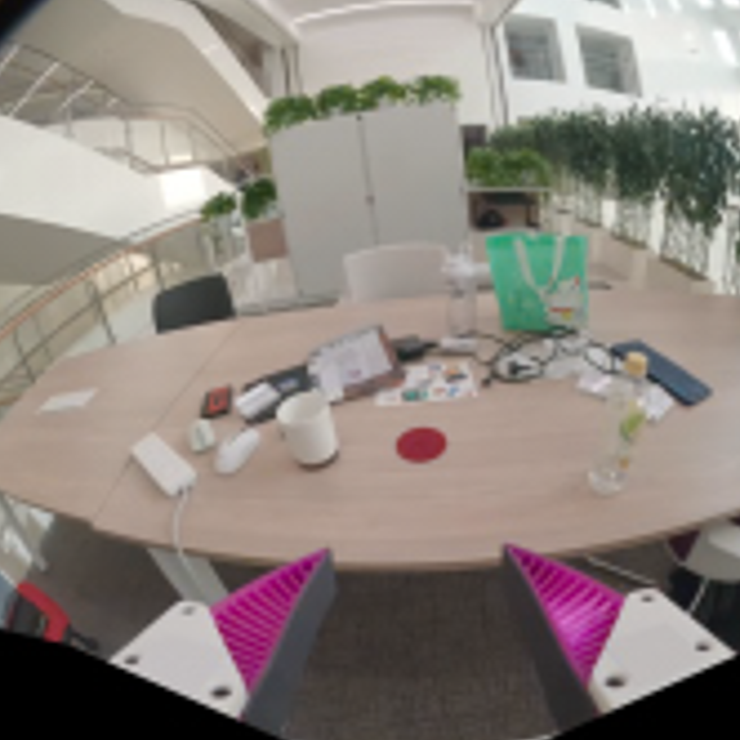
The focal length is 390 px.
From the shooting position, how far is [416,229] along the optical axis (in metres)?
3.14

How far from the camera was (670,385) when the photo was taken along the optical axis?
2.157 feet

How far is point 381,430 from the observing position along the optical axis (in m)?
0.73

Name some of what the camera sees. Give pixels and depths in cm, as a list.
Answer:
- small red disc (421, 443): 67.4 cm
- large oval wooden table (497, 497): 53.6 cm
- white box (167, 465): 68.5 cm
- white cup (309, 430): 61.6 cm
- small pale bottle (617, 439): 44.5 cm
- white cabinet (372, 189): 302.1 cm

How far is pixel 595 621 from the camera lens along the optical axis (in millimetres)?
79

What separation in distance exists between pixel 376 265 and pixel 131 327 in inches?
149.25

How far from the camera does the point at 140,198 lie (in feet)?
12.71

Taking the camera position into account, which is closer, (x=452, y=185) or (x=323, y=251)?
(x=452, y=185)

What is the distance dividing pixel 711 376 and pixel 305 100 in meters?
3.44

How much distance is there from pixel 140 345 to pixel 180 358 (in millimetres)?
440

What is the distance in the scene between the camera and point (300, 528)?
0.55m

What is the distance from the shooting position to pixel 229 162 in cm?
571.8

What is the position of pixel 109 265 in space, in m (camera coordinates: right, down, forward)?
(-3.008, -1.250, 3.564)

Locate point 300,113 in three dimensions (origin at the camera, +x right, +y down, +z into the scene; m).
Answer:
(-0.657, -2.215, 2.782)

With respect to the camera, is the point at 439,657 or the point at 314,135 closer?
the point at 439,657

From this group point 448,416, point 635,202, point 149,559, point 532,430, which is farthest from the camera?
point 635,202

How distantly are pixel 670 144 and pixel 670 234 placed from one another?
88.0 cm

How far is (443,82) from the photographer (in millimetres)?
2614
